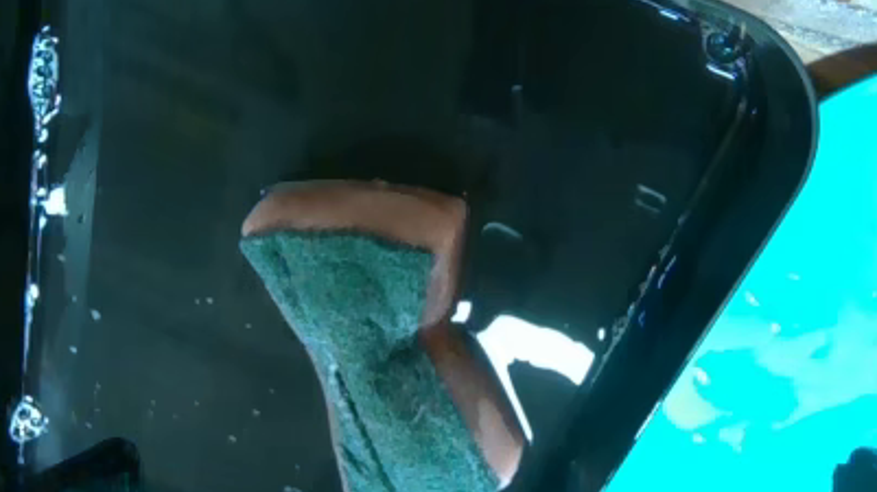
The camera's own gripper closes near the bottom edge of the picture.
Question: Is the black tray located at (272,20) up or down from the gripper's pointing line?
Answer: up

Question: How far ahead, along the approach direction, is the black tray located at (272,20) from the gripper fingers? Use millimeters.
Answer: approx. 109 millimeters

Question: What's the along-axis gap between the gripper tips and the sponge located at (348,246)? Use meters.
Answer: approx. 0.077 meters

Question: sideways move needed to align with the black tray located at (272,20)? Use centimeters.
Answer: 5.3 centimeters left

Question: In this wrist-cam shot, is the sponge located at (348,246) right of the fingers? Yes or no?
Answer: no

